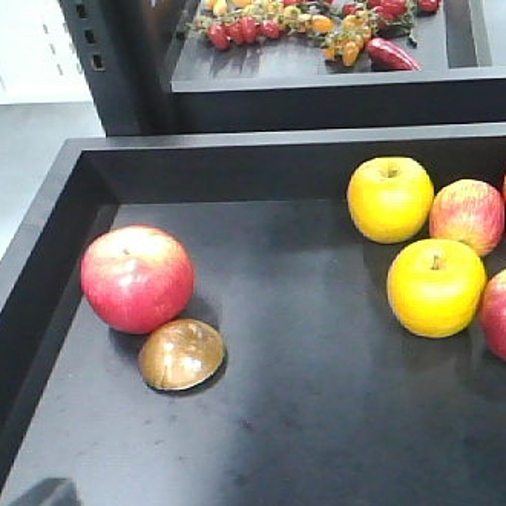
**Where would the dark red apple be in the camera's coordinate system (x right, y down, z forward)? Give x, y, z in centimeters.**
(-14.7, -5.3, 62.0)

